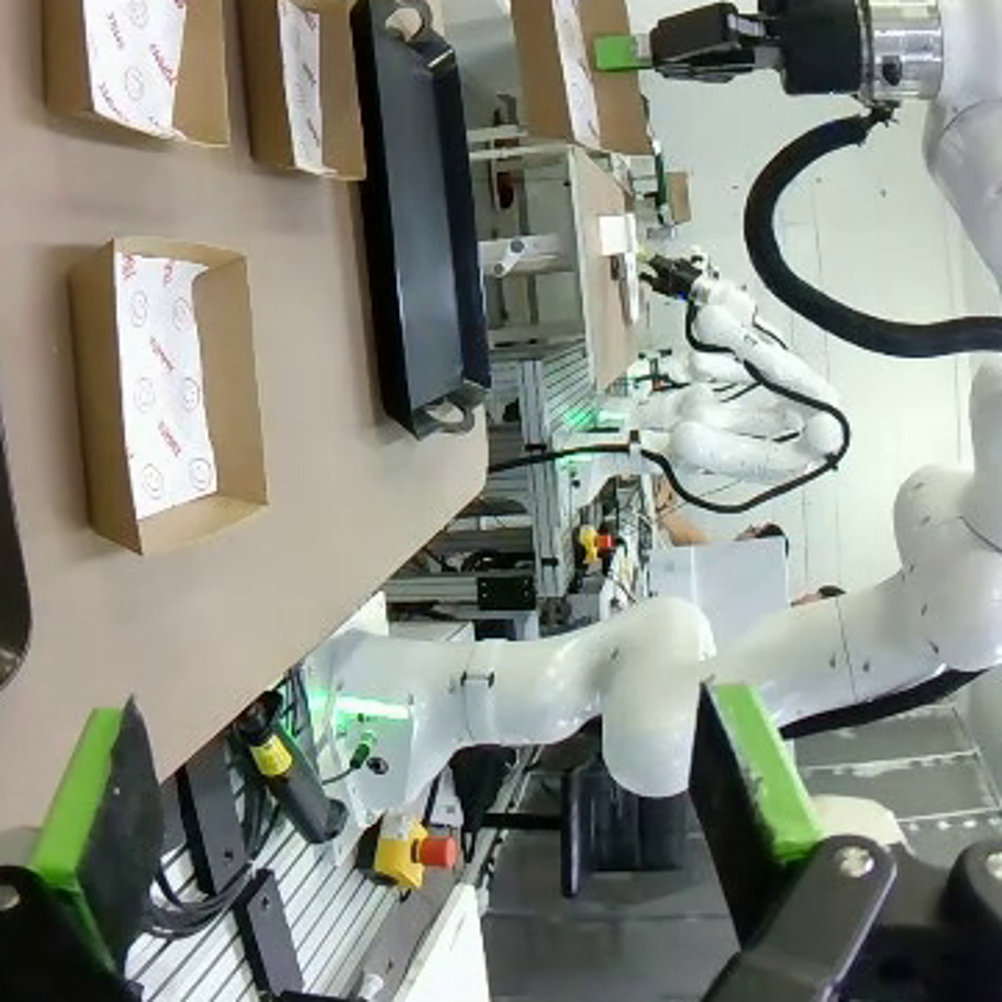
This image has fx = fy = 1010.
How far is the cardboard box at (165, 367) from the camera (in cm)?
51.2
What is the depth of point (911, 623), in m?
0.748
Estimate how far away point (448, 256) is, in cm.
102.7
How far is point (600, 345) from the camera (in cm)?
246.4
